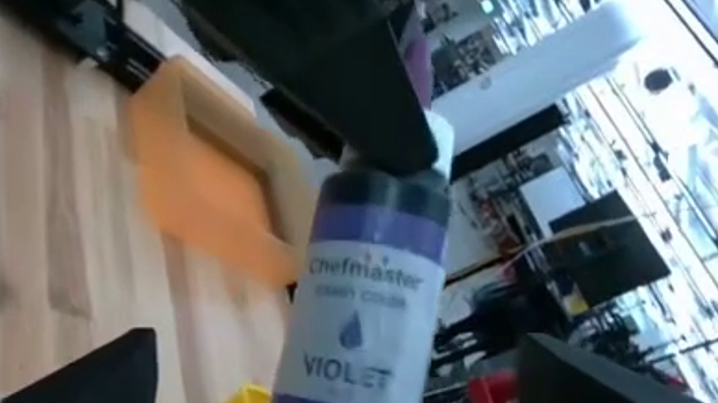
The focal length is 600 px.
Q1. how far away is the bottle at (361, 354) from the camera in this shot
A1. 0.133 m

Q2. depth of the surface at (383, 2)
A2. 0.161 m

Q3. What distance separates the bottle at (361, 354) from the surface at (28, 207)?
A3. 0.375 m

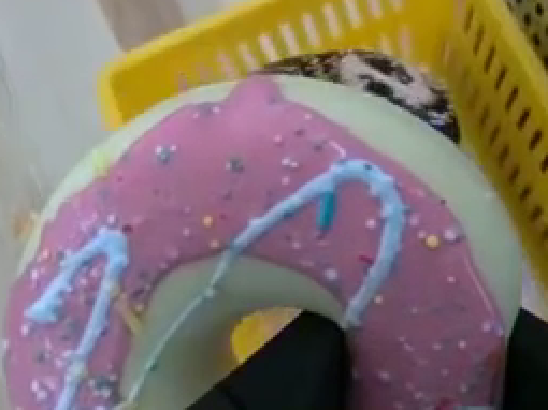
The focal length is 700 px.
Q4. how far away is the surface at (11, 267) from the camera in this shot
A4. 0.271 m

Q5. depth of the pink frosted donut at (263, 297)
A5. 0.093 m

Q6. What distance separates the surface at (454, 24) from the pink frosted donut at (263, 297)?
A6. 0.152 m

